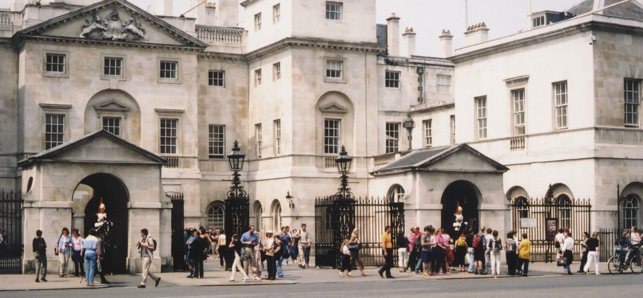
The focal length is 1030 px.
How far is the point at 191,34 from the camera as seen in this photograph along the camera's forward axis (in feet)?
180

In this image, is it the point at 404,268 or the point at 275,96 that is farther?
the point at 275,96

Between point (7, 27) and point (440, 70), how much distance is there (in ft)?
81.0

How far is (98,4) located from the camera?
169 ft

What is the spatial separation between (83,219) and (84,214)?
617 millimetres

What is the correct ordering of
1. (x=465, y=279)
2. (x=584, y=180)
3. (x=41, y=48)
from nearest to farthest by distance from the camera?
(x=465, y=279)
(x=584, y=180)
(x=41, y=48)

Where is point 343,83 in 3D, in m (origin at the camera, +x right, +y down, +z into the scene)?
(1.18, -3.52, 54.69)

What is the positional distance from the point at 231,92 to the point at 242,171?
445 cm

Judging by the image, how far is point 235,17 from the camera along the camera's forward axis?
60.2m

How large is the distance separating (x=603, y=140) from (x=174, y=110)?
2222cm

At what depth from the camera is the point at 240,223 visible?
36562 millimetres

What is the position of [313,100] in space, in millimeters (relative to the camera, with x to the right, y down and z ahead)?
(-420, -2538, 53594)

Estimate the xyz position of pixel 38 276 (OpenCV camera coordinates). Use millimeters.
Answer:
(-8655, 3900, 31328)

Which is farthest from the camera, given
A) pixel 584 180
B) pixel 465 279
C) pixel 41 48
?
pixel 41 48

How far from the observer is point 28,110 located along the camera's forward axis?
50.3m

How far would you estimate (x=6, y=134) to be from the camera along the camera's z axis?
169 feet

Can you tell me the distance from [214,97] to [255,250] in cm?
2489

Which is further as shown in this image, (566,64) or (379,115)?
(379,115)

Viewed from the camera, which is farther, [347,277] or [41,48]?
[41,48]

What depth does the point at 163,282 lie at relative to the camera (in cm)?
3158

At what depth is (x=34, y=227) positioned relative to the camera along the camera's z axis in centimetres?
3359

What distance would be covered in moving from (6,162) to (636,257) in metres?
31.4

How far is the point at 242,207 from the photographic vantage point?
1447 inches
